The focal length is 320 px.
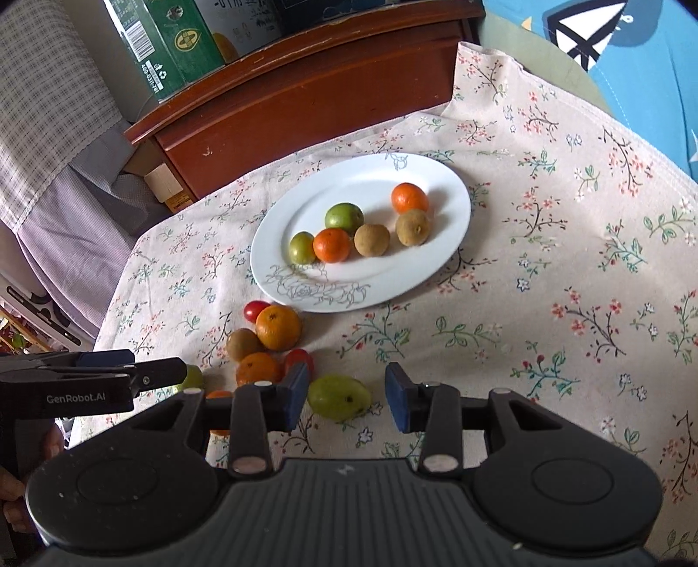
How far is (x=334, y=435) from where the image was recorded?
0.183m

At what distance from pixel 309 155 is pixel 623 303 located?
39.2 centimetres

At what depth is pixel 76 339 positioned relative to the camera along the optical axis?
68.1 cm

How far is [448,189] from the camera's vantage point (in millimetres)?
266

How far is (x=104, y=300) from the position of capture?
0.582m

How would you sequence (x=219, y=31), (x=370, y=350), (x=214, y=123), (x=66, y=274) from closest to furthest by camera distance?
(x=370, y=350) < (x=219, y=31) < (x=214, y=123) < (x=66, y=274)

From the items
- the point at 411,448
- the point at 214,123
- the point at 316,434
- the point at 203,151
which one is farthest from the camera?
the point at 203,151

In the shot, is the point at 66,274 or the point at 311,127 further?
the point at 66,274

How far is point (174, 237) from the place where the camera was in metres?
0.422

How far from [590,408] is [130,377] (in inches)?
10.48

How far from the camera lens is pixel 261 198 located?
38.7cm

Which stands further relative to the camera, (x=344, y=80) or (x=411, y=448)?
(x=344, y=80)

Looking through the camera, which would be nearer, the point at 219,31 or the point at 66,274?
the point at 219,31

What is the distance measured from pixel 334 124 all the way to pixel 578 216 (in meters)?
0.313

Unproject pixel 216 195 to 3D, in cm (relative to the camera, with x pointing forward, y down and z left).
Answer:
(43.7, -14.5, 18.8)

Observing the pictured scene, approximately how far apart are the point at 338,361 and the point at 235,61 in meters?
0.351

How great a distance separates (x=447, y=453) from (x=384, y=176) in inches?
11.85

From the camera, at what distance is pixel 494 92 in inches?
11.67

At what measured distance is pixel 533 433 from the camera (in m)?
0.061

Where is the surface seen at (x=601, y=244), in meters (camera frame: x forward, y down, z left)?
(0.189, -0.037, -0.196)

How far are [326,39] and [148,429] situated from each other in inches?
15.18

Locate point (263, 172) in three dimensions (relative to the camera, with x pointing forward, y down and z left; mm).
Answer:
(415, -167, 111)

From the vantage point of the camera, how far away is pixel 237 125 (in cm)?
36.9
